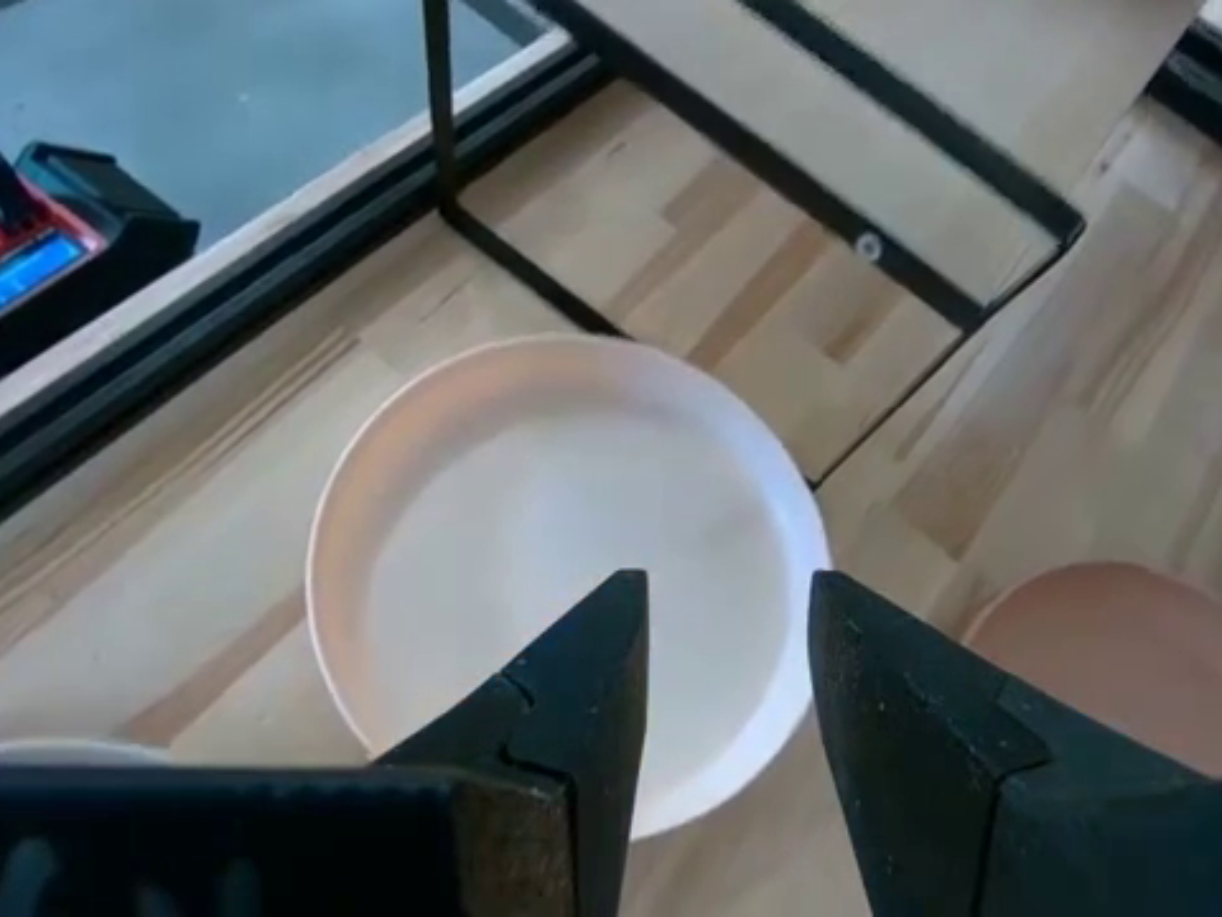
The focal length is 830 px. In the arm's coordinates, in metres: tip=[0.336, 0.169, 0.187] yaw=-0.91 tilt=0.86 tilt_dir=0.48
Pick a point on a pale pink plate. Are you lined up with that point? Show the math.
Pale pink plate: pixel (535, 561)
Where the gripper would land if lowered straight down: (579, 788)
Offset right in the picture ≈ -0.021 m
Offset up in the picture ≈ 0.080 m
Picture right, in the arm's axes = (cos(yaw), sin(yaw)) = (cos(-0.91), sin(-0.91)) = (0.614, -0.790)
Picture up, in the arm's axes = (-sin(yaw), cos(yaw)) = (0.790, 0.614)
Move = offset right × picture right + offset up × picture up = -0.021 × (0.614, -0.790) + 0.080 × (0.790, 0.614) = (0.050, 0.066) m
New position = tip + move = (0.336, 0.169) + (0.050, 0.066) = (0.386, 0.235) m
Length of the move = √(0.050² + 0.066²) = 0.083 m
Lined up (within 0.02 m)? 0.083 ≥ 0.02, so no
